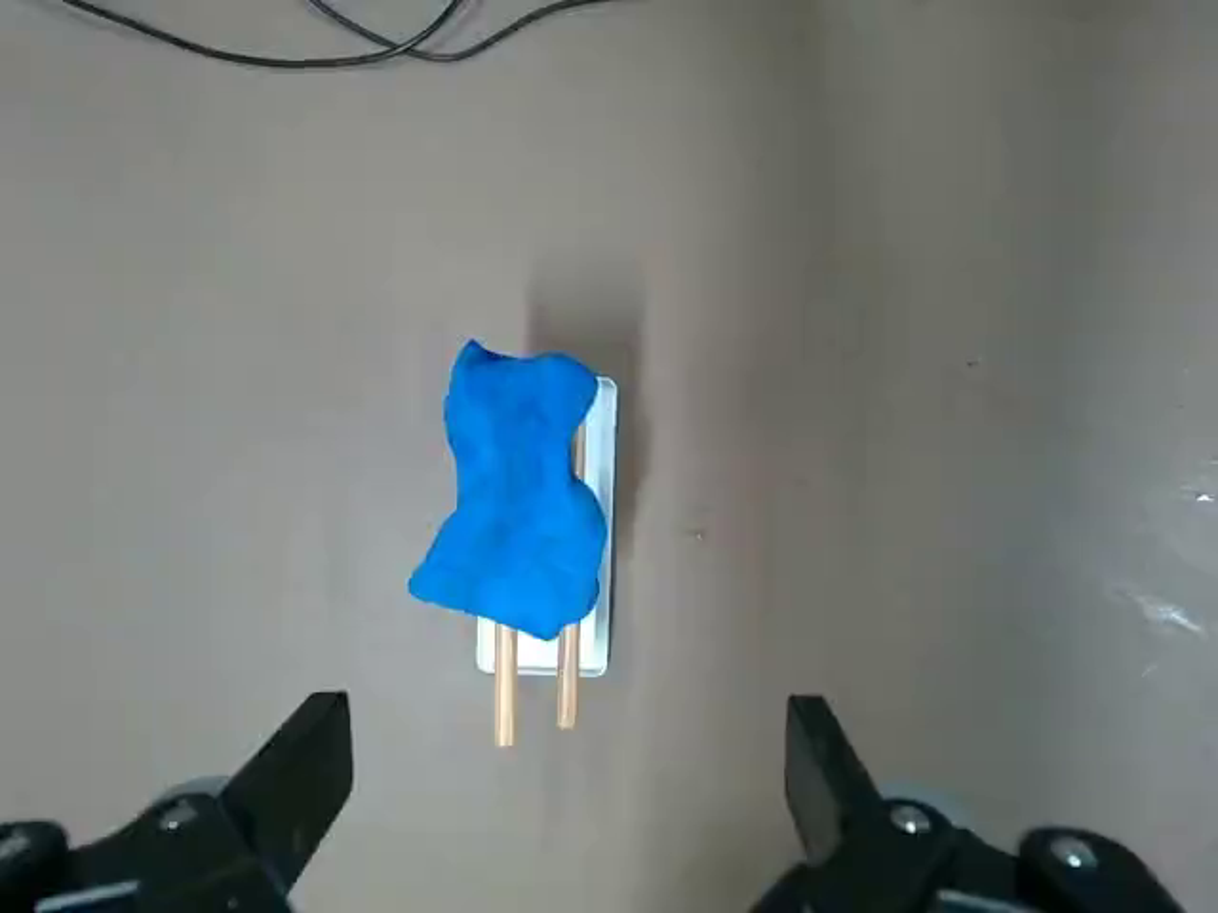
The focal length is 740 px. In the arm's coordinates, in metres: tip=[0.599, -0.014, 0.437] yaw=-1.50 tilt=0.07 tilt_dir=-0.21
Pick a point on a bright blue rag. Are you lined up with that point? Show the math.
Bright blue rag: at (514, 560)
Where the gripper would land: (598, 522)
Gap right in the image ≈ -0.047 m
Gap up in the image ≈ -0.020 m
Image right, in the arm's axes = (cos(yaw), sin(yaw)) = (cos(-1.50), sin(-1.50)) = (0.071, -0.997)
Image up, in the arm's axes = (-sin(yaw), cos(yaw)) = (0.997, 0.071)
Move = gap right · image right + gap up · image up = -0.047 · (0.071, -0.997) + (-0.020) · (0.997, 0.071) = (-0.023, 0.045) m
Goal = tip + move = (0.599, -0.014) + (-0.023, 0.045) = (0.576, 0.031) m
Distance to move = √((-0.023)² + 0.045²) = 0.051 m
Lined up (within 0.02 m)? 0.051 ≥ 0.02, so no
